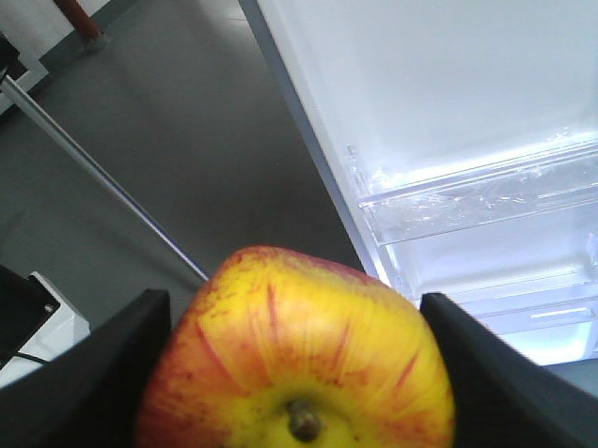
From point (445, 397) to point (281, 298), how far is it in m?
0.040

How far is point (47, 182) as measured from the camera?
2.377 m

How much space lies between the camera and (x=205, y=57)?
244.6cm

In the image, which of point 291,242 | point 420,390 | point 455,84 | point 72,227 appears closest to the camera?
point 420,390

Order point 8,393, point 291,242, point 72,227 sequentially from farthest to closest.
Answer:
point 72,227
point 291,242
point 8,393

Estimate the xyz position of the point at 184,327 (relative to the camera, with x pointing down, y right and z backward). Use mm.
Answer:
(21, -23, -93)

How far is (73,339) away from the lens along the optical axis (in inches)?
20.84

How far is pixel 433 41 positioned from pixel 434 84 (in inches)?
1.73

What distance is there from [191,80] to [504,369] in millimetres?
2496

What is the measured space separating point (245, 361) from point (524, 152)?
485 millimetres

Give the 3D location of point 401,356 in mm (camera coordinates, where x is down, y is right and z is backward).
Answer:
(25, 20, -90)

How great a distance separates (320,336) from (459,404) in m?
0.034

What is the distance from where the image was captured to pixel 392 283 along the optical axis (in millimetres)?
645

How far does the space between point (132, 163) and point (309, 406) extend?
2280 millimetres

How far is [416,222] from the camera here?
469mm

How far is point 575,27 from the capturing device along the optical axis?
389 mm

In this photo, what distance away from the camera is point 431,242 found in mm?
628

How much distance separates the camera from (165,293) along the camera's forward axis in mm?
113

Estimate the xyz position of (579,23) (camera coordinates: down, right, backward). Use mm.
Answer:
(-169, 235, -386)

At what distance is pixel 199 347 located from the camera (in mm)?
88

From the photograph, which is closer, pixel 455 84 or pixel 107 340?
pixel 107 340

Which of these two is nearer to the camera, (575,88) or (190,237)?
(575,88)

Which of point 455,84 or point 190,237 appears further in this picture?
point 190,237
